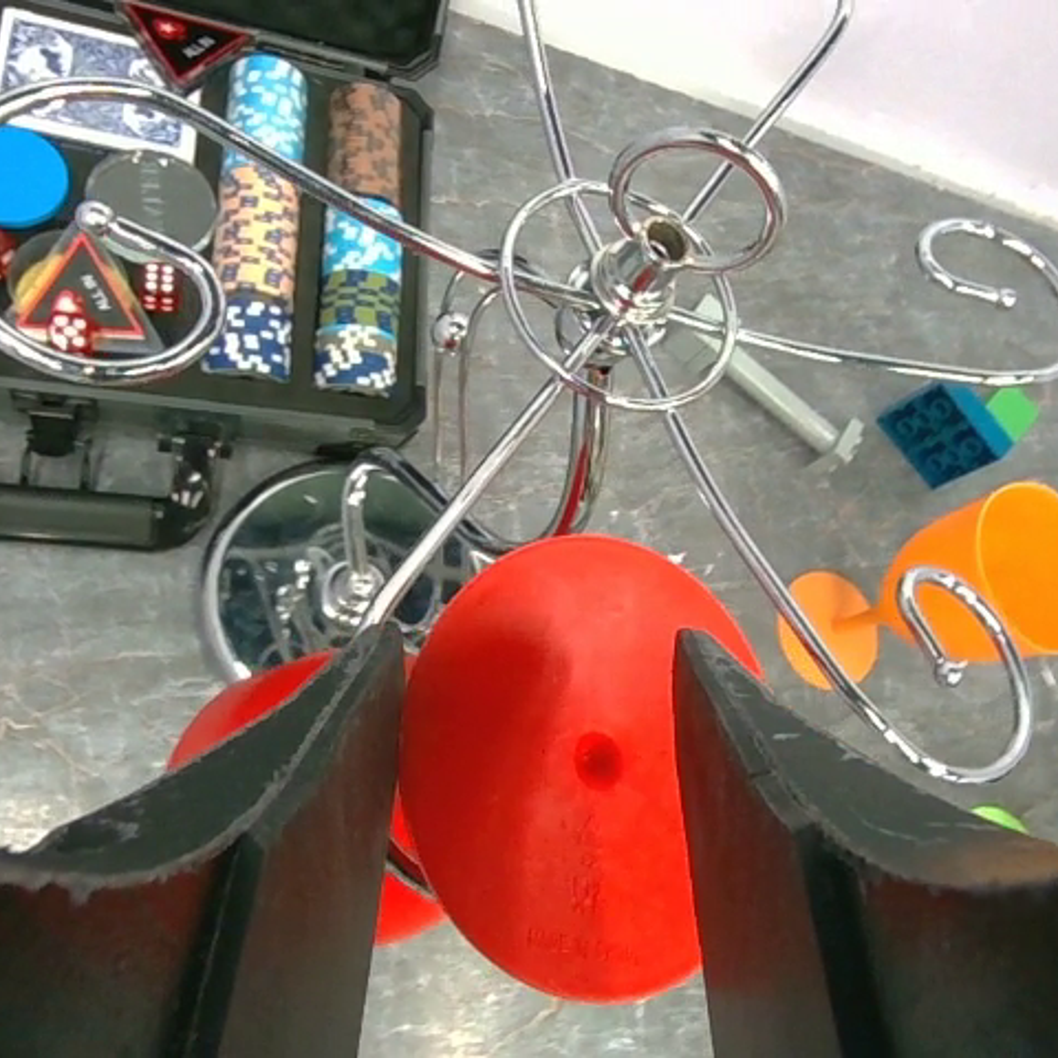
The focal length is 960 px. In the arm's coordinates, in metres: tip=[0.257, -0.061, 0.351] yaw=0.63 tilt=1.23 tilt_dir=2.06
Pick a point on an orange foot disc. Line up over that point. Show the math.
Orange foot disc: at (541, 792)
Going straight down, the gripper lands at: (534, 657)
Gap right in the picture: about 0.002 m
Gap up in the picture: about -0.021 m
Picture right, in the arm's axes = (cos(yaw), sin(yaw)) = (cos(0.63), sin(0.63)) = (0.808, 0.589)
Picture up, in the arm's axes = (-sin(yaw), cos(yaw)) = (-0.589, 0.808)
Move = gap right * picture right + gap up * picture up = 0.002 * (0.808, 0.589) + (-0.021) * (-0.589, 0.808) = (0.014, -0.016) m
Goal = tip + move = (0.257, -0.061) + (0.014, -0.016) = (0.271, -0.077) m
Distance to move = sqrt(0.014^2 + (-0.016)^2) = 0.021 m
Already lined up (within 0.02 m)? 0.021 >= 0.02, so no
